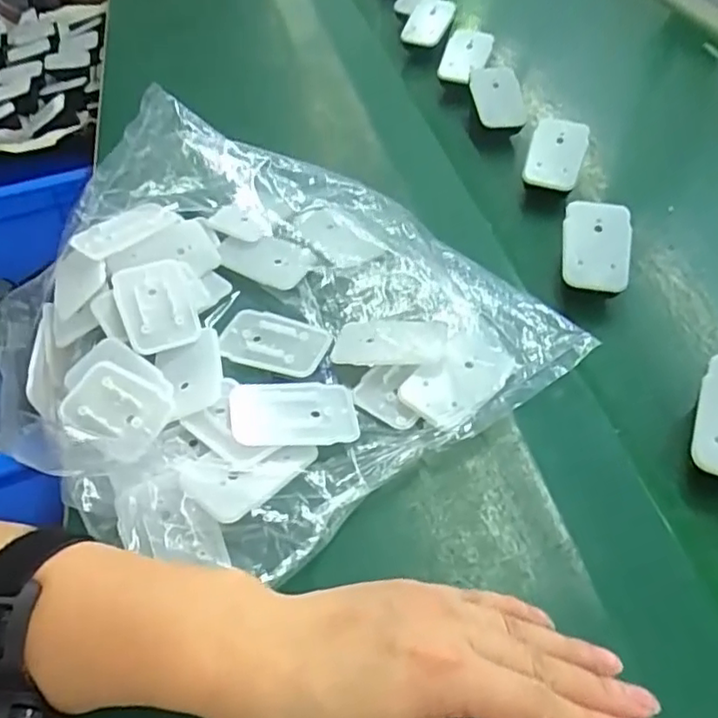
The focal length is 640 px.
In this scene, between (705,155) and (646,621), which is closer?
(646,621)

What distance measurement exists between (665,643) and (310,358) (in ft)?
0.763

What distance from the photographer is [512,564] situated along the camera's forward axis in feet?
1.018

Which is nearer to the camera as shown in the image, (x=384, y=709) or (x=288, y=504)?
(x=384, y=709)

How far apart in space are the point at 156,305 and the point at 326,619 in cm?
23.9

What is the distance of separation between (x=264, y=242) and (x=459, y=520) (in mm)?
231

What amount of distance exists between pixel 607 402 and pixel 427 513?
12.8 cm

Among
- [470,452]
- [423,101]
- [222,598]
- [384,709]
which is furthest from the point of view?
[423,101]

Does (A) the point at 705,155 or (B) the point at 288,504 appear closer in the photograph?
(B) the point at 288,504

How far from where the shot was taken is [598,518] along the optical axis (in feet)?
1.064

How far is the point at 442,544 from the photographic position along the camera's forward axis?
0.317 m

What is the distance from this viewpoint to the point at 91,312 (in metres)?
0.403

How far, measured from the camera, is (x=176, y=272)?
1.369 feet

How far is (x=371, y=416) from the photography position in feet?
1.195

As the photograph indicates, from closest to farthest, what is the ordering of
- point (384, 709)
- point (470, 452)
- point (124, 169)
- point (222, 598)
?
point (384, 709)
point (222, 598)
point (470, 452)
point (124, 169)

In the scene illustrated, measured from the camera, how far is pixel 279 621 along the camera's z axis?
0.771ft

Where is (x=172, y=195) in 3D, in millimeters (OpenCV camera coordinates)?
(-134, -118, 460)

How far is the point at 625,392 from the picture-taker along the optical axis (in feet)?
1.225

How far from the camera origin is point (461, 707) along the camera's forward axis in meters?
0.219

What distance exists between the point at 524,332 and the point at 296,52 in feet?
1.803

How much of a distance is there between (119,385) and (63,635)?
0.166 metres

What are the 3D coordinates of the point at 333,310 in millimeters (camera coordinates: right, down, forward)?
(-17, -31, 417)

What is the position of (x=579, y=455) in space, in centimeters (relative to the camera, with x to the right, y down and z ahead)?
(11.9, 5.2, 34.6)
